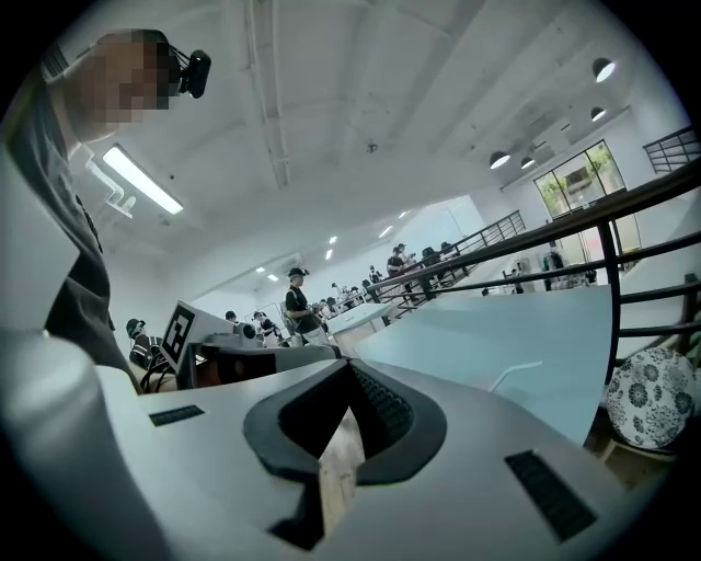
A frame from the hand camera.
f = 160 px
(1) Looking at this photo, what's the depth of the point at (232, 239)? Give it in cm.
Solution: I'd say 266.1 centimetres.
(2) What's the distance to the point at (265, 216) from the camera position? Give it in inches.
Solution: I'd estimate 111.6 inches.
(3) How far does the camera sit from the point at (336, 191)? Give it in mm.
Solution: The point at (336, 191) sits about 3206 millimetres away.
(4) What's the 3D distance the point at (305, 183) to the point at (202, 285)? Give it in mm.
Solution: ~2821 millimetres
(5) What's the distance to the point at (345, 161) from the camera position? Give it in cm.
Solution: 309.3 centimetres from the camera.
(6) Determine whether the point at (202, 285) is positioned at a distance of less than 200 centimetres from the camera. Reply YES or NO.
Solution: NO.
